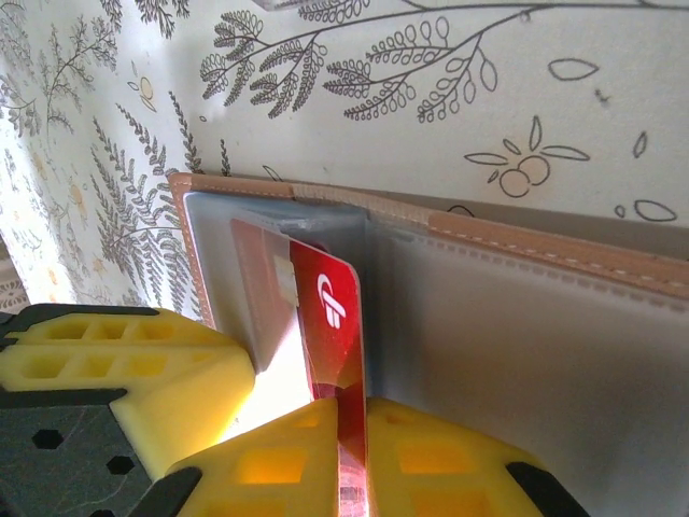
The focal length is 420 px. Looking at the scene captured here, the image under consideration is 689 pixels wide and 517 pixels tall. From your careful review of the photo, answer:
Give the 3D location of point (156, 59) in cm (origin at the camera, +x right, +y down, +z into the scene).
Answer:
(-6.1, -6.3, 13.2)

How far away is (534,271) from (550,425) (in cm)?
3.0

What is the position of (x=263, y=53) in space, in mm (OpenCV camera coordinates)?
(-20, -49, 100)

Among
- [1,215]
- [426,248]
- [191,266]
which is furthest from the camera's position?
[1,215]

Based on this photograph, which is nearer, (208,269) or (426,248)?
(426,248)

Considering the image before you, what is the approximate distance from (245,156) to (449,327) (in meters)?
0.07

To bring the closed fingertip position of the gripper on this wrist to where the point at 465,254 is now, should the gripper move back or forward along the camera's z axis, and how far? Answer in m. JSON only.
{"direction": "back", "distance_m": 0.017}

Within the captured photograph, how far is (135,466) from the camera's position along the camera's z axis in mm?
104

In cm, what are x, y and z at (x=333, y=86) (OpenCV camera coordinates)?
(-0.3, -3.7, 9.0)

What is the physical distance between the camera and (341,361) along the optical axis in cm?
8.9

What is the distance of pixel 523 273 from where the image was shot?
7.0 cm

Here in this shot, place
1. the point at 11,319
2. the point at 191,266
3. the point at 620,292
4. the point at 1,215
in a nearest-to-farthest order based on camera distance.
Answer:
the point at 620,292 < the point at 11,319 < the point at 191,266 < the point at 1,215

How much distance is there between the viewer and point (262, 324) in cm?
11.7

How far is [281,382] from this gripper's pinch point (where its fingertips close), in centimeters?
3.5

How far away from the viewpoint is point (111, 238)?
0.22m

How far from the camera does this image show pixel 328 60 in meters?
0.09

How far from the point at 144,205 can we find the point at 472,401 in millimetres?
153

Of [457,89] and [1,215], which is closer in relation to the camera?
[457,89]

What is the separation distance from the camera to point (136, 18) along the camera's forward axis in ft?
0.43

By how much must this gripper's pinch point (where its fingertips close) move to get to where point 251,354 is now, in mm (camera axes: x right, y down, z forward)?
(-31, -5, 38)

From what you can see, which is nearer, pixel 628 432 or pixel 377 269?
pixel 628 432

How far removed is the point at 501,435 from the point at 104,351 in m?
0.10

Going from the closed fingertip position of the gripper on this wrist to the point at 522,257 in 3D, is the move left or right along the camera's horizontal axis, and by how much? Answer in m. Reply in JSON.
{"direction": "right", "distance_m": 0.028}

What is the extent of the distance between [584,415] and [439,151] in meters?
0.05

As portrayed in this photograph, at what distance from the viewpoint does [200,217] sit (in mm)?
125

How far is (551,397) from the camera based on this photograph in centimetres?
7.5

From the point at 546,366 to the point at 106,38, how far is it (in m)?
0.17
